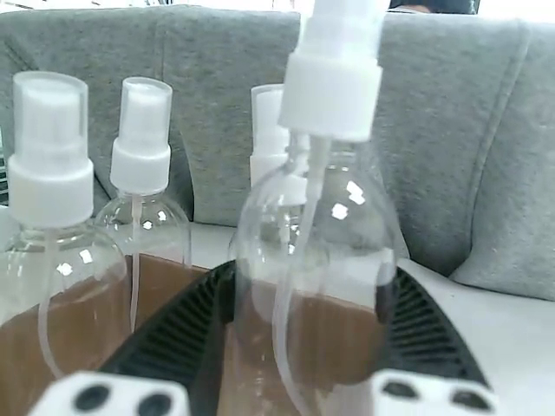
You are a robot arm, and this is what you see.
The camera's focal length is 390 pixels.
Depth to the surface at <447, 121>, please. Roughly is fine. 11 in
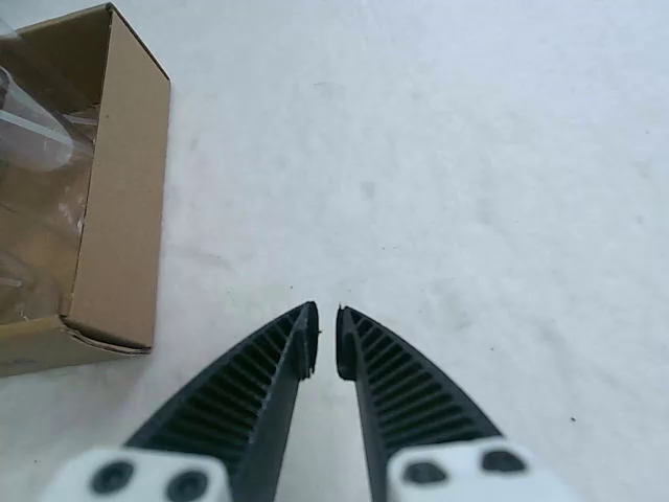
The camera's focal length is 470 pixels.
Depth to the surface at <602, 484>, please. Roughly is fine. 6 in
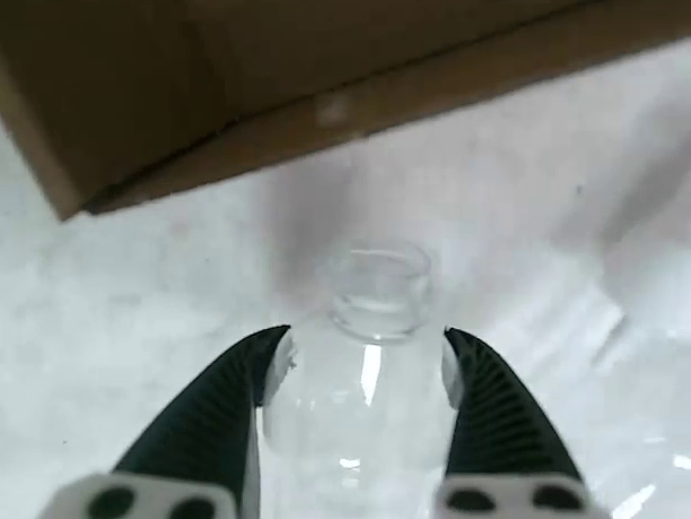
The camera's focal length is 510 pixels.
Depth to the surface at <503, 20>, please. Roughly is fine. 4 in
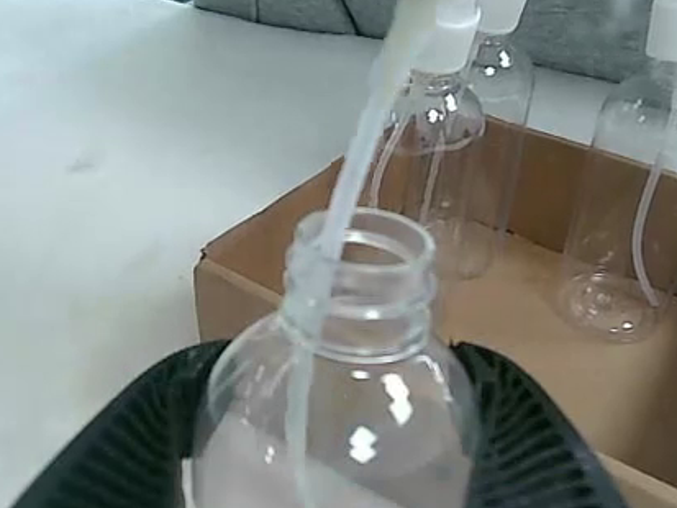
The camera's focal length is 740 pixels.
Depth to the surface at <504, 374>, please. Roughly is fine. 5 in
